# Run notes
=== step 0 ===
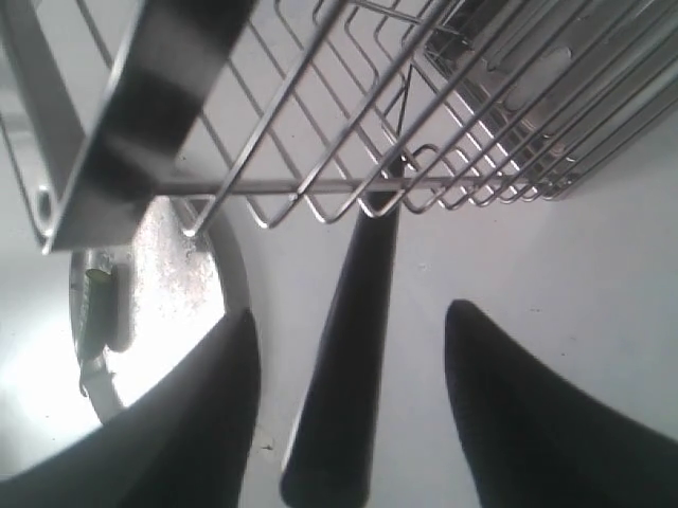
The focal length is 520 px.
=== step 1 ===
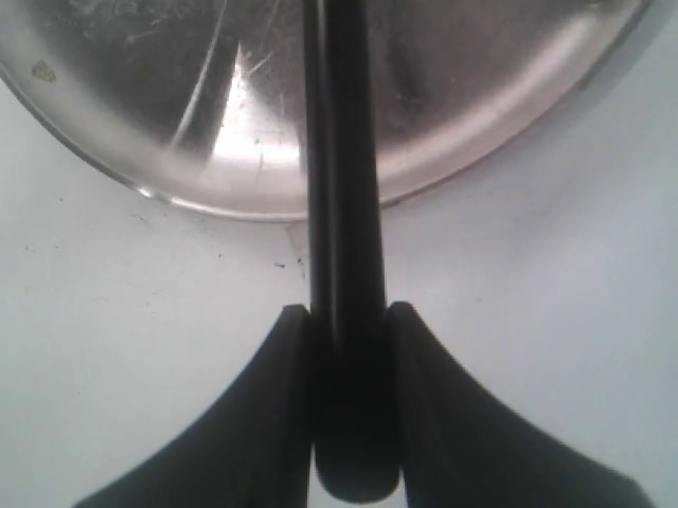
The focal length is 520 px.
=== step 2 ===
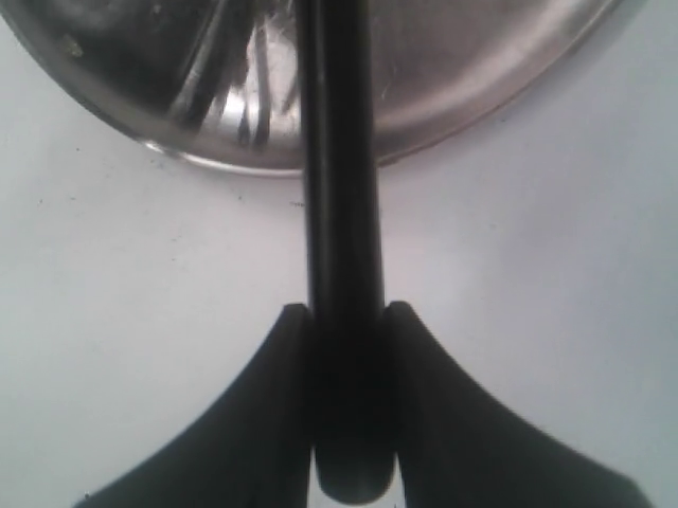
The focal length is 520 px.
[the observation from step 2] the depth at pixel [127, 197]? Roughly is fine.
221 mm
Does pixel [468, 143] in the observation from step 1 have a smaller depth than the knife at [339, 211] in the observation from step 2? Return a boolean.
false
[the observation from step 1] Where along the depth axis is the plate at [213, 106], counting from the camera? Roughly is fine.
196 mm
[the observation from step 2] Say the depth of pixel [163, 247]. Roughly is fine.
219 mm
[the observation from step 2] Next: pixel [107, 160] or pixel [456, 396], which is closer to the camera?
pixel [456, 396]
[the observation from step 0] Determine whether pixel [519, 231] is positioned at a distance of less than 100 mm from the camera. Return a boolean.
false
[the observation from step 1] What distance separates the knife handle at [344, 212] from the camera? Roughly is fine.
112 mm
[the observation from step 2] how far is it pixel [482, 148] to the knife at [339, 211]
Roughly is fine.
104 mm
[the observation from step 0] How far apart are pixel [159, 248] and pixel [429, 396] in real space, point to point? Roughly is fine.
263 mm
